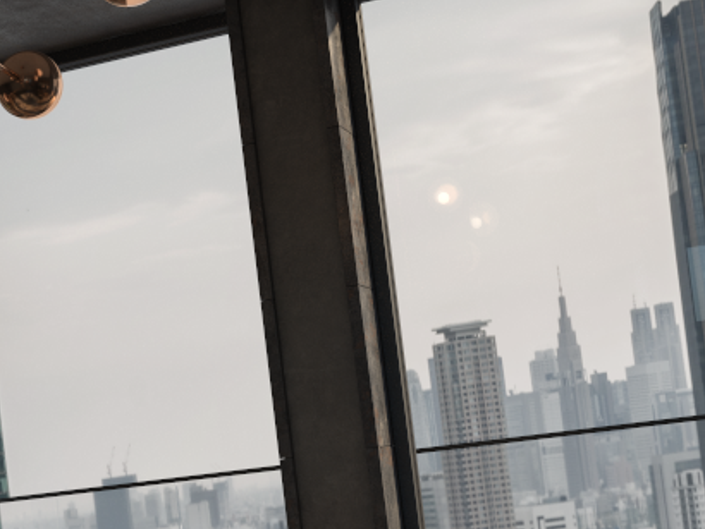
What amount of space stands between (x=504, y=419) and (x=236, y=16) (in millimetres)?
1830

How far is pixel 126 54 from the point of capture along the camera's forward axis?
6311mm

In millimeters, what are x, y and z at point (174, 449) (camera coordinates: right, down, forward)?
(-716, 745, 6093)

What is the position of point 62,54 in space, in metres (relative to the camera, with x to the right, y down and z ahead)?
(-1.20, -0.87, 6.34)

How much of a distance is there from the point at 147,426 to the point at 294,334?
2.74ft

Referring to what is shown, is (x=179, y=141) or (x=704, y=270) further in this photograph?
(x=179, y=141)

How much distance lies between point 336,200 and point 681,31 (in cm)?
136

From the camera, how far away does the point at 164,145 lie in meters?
6.23

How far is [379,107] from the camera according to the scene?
6.02m

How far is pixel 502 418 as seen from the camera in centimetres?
578

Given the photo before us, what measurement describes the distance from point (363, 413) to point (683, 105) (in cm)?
158

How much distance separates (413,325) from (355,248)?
0.42m

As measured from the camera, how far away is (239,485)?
237 inches

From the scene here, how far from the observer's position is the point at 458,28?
5974 millimetres

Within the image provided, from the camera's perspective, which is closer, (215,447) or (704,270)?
(704,270)

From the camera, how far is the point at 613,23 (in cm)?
583

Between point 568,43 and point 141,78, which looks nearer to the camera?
point 568,43

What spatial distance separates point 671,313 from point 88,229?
7.66 ft

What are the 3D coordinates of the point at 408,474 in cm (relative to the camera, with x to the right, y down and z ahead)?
(21, 80, 580)

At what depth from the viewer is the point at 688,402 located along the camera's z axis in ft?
18.5

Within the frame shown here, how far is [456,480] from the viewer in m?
5.80
